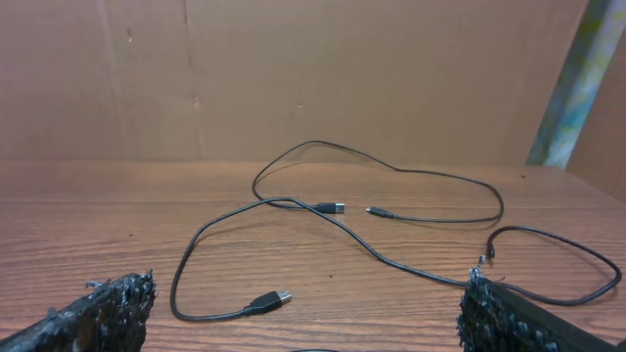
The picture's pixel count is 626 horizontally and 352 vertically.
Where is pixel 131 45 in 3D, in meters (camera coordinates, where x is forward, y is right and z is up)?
(0.540, -0.306, 0.221)

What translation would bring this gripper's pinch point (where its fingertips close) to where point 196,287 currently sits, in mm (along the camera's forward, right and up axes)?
(236, -119, -84)

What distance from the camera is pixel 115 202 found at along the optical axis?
476mm

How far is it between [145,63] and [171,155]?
0.175 m

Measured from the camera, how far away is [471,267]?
369 mm

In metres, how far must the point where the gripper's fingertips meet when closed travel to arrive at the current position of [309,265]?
0.280

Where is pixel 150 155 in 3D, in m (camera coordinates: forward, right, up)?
(0.624, -0.316, 0.037)

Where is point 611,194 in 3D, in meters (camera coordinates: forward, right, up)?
(0.542, 0.519, -0.034)

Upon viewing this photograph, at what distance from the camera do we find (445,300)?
0.325m

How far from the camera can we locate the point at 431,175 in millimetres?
595

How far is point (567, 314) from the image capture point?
31.2 cm

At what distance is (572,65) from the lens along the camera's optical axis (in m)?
0.569

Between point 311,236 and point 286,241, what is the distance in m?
0.034

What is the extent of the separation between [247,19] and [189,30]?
102 mm

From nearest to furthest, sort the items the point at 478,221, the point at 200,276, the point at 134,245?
the point at 200,276 → the point at 134,245 → the point at 478,221

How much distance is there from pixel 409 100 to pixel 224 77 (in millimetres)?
340

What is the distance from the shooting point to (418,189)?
1.786ft

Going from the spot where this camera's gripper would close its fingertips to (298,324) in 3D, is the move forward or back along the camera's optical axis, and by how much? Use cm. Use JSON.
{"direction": "forward", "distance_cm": 20.0}

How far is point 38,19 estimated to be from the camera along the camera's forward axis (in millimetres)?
519

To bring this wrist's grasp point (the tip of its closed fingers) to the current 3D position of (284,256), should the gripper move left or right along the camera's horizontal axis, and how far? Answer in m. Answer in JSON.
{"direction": "left", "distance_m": 0.031}

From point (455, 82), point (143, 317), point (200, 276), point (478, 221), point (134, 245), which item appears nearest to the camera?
point (143, 317)

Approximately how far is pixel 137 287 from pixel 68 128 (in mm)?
667

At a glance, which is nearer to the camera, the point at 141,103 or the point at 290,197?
the point at 290,197

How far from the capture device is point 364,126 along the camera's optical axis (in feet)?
1.995

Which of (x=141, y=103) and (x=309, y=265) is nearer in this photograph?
(x=309, y=265)

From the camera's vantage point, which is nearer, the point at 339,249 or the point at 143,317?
the point at 143,317
